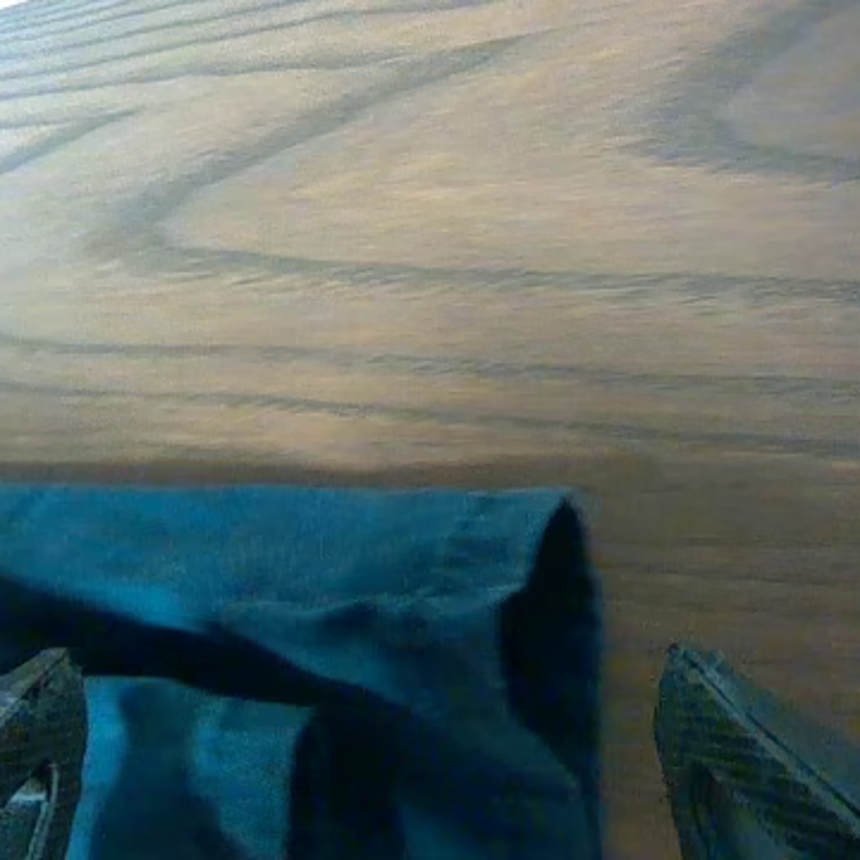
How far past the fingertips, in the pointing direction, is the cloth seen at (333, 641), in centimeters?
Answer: 2.9
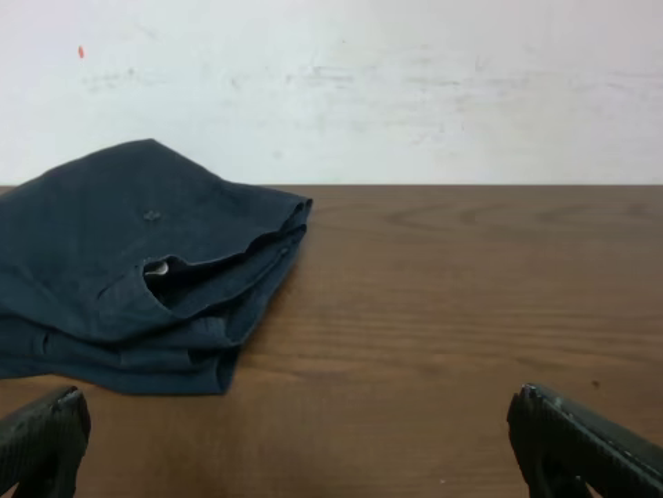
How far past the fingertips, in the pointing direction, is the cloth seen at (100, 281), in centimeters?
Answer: 18.1
